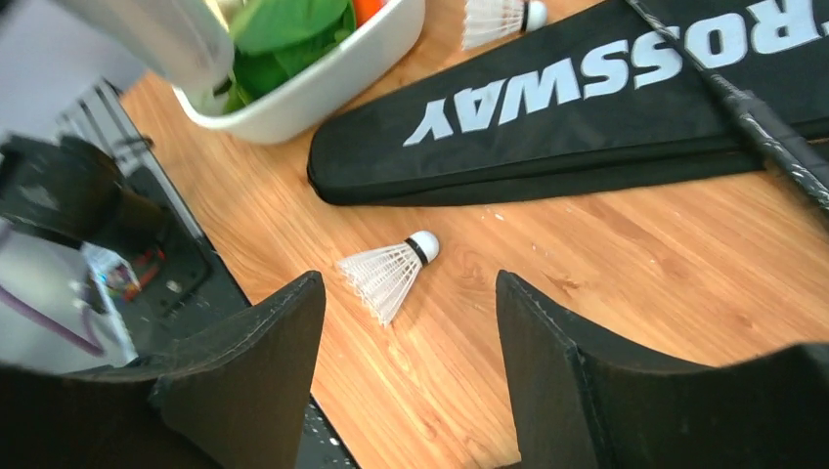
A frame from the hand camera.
Question: Give the vector from the gripper fingertips to the white shuttlecock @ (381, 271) in mm, in the camera frame with x forward, y left, z up.
Answer: 163, 15, -11

